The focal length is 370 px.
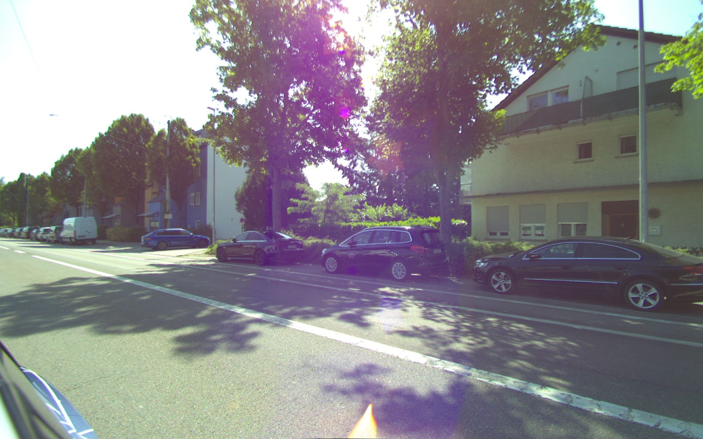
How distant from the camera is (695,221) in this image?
13723mm

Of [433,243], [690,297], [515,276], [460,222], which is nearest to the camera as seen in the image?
[690,297]

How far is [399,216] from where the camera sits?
2548 centimetres

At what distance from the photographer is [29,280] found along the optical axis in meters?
10.2

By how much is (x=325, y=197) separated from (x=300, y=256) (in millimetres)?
9072

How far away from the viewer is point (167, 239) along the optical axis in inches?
1028

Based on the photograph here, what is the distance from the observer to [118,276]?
10826 millimetres

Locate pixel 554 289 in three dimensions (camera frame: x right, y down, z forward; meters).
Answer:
(4.61, 1.52, 8.08)

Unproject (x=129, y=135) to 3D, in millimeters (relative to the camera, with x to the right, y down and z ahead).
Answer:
(-22962, -8497, 38631)

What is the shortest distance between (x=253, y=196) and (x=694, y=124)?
23.0 m

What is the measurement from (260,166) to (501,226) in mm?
13146

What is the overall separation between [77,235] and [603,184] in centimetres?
4122

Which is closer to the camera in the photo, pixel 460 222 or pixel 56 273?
pixel 56 273

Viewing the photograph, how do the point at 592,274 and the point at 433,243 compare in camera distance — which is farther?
the point at 433,243

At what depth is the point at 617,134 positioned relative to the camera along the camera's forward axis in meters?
15.6

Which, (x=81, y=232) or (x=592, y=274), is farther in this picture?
(x=81, y=232)

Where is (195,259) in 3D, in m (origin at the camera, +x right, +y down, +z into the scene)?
(-7.85, 2.10, 19.06)

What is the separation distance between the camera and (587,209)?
16477 mm

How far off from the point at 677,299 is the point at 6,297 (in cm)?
1326

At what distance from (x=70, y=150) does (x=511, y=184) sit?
199 ft

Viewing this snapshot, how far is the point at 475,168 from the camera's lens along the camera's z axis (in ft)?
67.4

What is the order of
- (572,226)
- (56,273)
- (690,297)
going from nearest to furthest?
(690,297) → (56,273) → (572,226)

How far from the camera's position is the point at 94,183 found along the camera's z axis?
4514 cm
